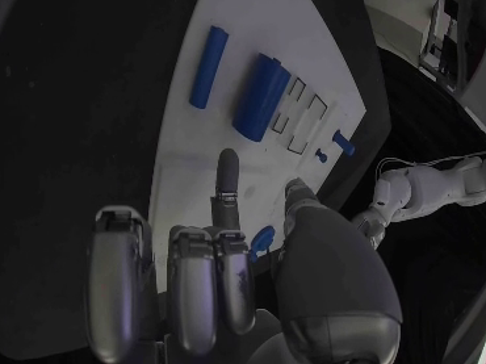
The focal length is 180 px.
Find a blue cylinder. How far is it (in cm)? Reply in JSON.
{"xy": [216, 42], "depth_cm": 10.3}
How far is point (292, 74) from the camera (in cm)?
17.5
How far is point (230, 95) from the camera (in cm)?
15.2
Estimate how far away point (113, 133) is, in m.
0.11
